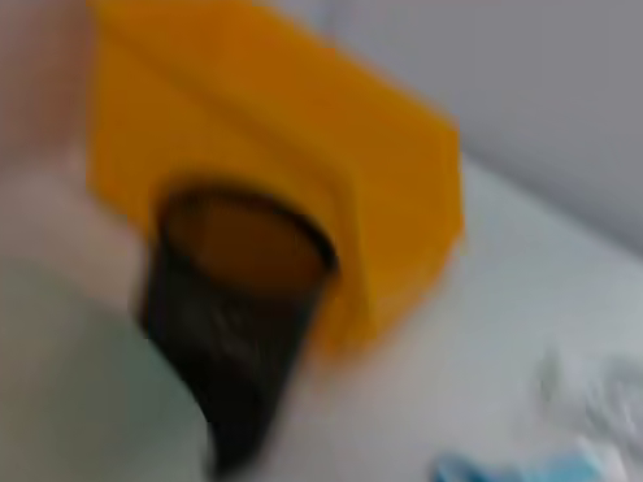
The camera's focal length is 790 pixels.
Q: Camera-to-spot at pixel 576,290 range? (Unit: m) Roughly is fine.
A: 0.55
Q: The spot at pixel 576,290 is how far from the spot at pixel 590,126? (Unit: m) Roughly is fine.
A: 0.16
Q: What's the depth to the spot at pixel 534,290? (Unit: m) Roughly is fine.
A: 0.53
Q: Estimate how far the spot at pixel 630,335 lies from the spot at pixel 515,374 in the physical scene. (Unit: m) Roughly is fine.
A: 0.12
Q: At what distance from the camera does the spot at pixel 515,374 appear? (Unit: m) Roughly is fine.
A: 0.45
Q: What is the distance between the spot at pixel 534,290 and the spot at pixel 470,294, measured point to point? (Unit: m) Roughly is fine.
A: 0.06
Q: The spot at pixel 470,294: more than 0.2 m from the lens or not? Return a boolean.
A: true
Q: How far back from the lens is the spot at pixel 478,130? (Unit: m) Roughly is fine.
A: 0.68
